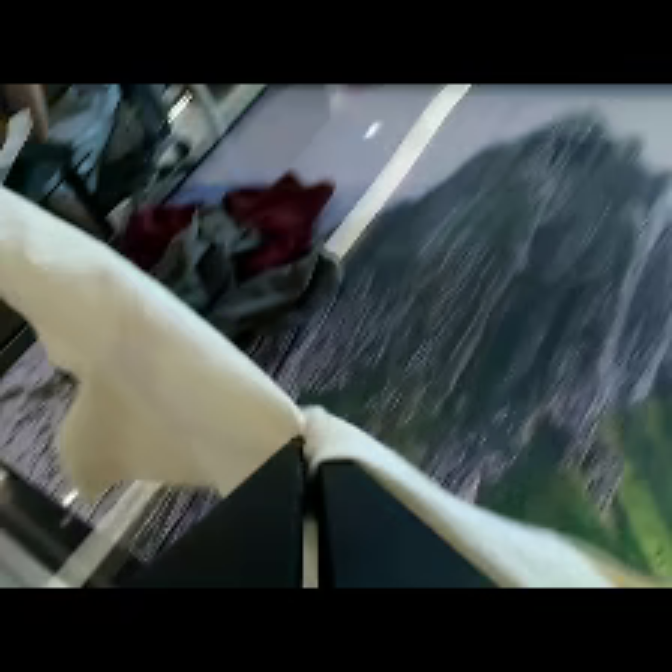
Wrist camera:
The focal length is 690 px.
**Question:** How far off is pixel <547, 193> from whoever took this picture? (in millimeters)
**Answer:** 935 mm

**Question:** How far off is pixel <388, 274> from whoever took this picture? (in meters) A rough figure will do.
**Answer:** 0.95 m

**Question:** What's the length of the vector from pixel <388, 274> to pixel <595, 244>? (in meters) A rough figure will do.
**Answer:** 0.26 m

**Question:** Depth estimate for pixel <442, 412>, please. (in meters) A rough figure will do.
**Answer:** 0.78 m

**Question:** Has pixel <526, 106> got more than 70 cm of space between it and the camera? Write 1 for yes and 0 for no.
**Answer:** 1

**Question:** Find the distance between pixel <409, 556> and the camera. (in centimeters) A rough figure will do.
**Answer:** 11 cm

